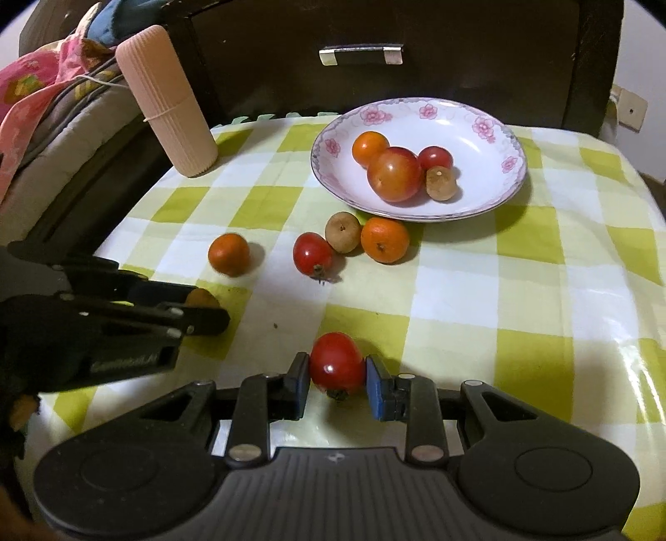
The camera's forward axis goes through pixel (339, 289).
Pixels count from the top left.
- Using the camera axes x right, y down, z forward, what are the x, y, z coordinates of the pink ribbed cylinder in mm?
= (-183, -223, 193)
